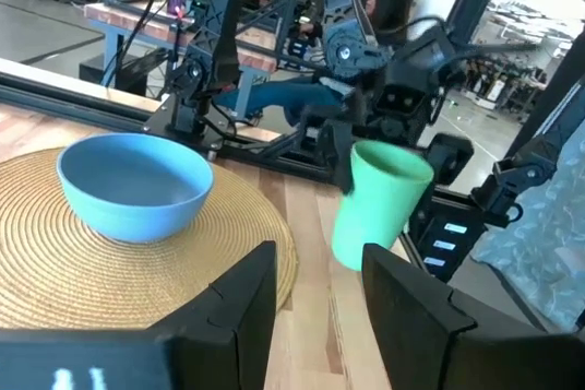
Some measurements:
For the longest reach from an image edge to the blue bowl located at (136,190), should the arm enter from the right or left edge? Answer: right
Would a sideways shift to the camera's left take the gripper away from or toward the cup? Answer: away from
